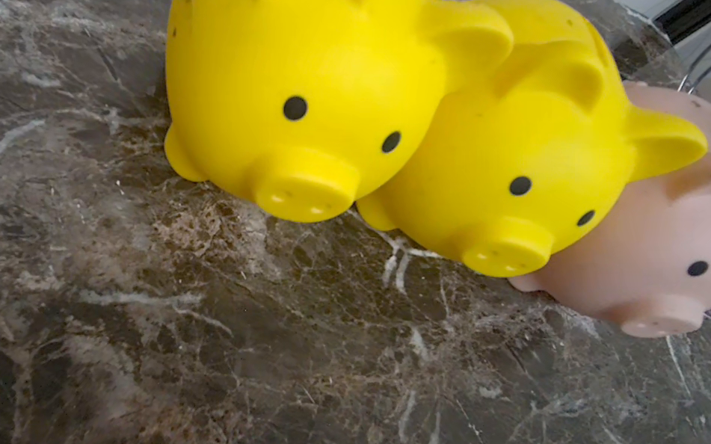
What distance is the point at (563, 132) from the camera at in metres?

0.214

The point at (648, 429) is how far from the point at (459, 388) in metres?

0.151

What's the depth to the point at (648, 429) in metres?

0.349

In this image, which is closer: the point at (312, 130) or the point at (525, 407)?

point at (312, 130)

